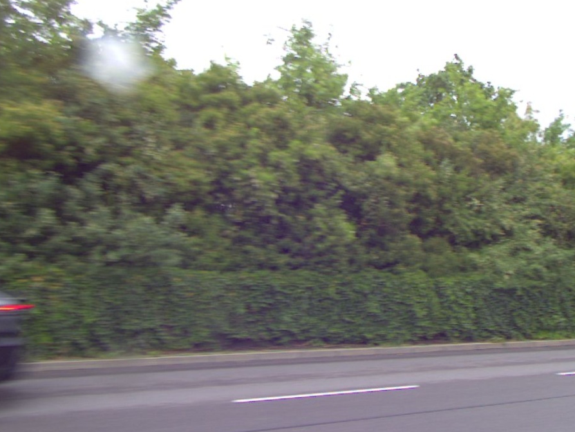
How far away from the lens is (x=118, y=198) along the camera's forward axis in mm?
11657

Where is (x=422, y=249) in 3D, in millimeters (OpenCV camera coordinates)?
(3148, 764, 14720)

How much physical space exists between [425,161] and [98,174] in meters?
8.36

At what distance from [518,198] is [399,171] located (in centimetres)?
517

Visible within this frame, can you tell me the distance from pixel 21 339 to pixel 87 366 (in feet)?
2.59

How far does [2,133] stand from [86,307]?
4814 millimetres

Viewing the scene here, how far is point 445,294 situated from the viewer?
47.1ft

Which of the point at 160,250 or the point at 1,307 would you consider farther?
the point at 160,250

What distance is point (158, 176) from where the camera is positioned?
12170 millimetres

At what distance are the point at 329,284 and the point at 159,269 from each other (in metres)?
3.52

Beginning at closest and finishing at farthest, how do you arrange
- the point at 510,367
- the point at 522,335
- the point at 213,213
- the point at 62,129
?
the point at 510,367 < the point at 62,129 < the point at 213,213 < the point at 522,335

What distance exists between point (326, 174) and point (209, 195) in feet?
8.96

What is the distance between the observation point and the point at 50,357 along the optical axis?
705 cm

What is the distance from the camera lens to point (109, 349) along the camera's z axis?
10707 mm

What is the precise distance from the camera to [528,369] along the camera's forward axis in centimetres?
1019

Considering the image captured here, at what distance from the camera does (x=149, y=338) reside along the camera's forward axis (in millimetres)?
11108

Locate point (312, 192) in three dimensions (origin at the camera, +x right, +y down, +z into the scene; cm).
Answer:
(57, -49, 1437)

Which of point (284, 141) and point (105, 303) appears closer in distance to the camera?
point (105, 303)

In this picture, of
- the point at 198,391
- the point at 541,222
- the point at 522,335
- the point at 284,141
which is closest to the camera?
the point at 198,391

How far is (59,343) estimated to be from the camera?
7.14 m

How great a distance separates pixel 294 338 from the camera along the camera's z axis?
40.9ft

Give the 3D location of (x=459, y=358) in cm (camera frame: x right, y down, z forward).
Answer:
(313, 249, 1125)

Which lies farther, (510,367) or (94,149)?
(94,149)
